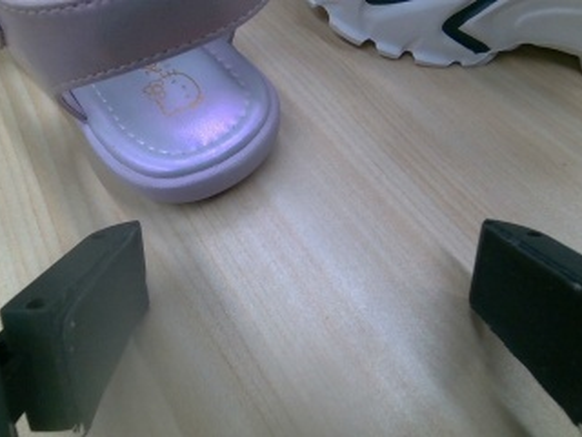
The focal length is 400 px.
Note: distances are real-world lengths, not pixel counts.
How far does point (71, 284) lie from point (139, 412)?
0.043 meters

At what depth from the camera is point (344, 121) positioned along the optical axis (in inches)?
5.13

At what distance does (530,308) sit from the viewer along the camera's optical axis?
72 millimetres

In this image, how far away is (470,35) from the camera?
134 millimetres

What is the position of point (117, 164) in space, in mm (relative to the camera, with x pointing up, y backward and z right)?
(15, -105, -47)

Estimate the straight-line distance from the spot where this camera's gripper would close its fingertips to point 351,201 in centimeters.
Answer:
1.8

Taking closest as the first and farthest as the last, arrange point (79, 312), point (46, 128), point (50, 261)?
point (79, 312)
point (50, 261)
point (46, 128)

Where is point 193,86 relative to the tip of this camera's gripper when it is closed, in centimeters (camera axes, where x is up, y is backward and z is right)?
(4.5, -0.1, -3.2)

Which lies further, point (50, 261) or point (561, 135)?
point (561, 135)

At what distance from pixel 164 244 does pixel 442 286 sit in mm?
75

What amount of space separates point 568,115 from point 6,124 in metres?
0.185

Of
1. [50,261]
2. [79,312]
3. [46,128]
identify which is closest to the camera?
[79,312]

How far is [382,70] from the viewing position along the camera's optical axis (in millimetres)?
142

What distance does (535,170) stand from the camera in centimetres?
12.3

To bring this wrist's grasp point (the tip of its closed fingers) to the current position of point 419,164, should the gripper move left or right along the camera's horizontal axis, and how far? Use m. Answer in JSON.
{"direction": "right", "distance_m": 0.035}

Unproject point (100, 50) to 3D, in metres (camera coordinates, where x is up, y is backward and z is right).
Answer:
(0.033, -0.076, -0.037)

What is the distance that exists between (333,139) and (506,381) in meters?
0.080

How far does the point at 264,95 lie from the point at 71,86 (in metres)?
0.051

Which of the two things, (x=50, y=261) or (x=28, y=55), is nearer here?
(x=28, y=55)

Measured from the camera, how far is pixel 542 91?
138 mm

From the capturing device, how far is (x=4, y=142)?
121mm

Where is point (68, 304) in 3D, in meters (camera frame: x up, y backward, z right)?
(-0.013, -0.058, -0.034)

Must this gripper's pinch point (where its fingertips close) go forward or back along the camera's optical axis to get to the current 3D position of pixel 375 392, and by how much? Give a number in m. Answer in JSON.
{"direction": "back", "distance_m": 0.021}

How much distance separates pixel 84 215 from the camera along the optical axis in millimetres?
110

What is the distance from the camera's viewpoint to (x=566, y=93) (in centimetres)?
13.8
